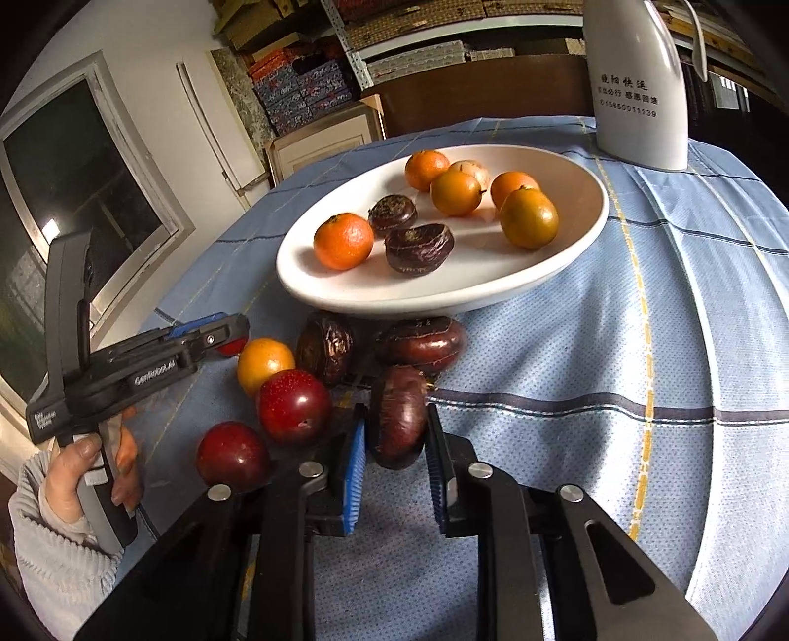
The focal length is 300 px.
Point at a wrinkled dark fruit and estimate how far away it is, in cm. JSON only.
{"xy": [417, 250], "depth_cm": 17.7}
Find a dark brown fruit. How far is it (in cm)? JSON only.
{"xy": [431, 345], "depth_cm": 12.9}
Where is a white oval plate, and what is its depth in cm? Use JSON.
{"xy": [486, 270], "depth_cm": 17.5}
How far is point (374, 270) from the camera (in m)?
0.21
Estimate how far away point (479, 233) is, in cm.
20.4
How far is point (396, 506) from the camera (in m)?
0.11
